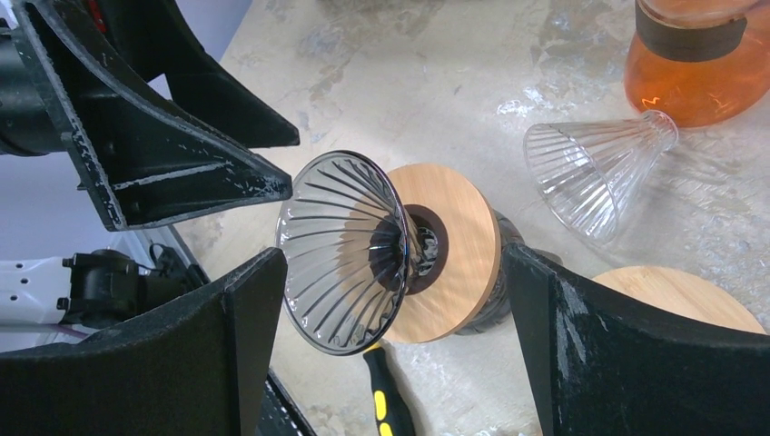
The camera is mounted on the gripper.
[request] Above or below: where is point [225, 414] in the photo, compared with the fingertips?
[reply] below
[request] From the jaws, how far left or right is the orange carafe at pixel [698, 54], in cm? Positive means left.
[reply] -17.2
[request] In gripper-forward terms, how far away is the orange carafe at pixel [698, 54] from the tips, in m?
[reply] 0.133
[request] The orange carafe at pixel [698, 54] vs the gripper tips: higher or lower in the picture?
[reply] higher
